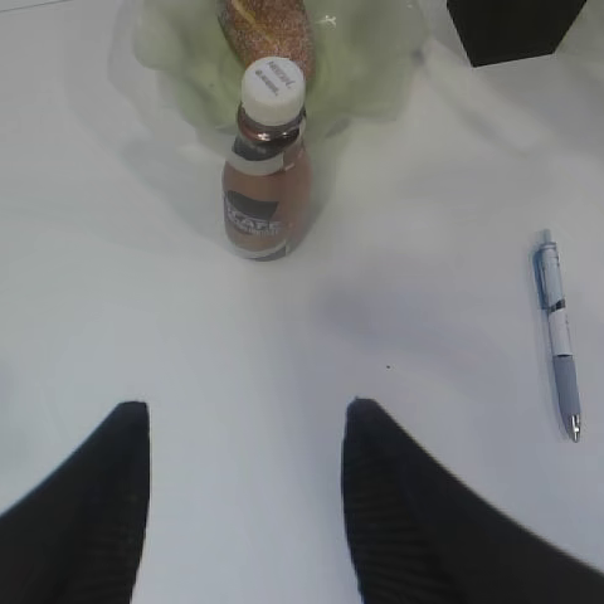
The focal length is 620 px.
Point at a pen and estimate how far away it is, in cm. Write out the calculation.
Position in the image: (553, 296)
Opposite edges: (543, 238), (574, 440)
Apparent span = √((574 - 543)² + (440 - 238)²) = 204 px
Actual span ≈ 14.1 cm
Depth = focal length × actual span / apparent span = 620 × 14.1 / 204 = 42.9 cm
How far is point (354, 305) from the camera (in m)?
0.438
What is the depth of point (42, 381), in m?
0.421
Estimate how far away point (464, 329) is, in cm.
43.0
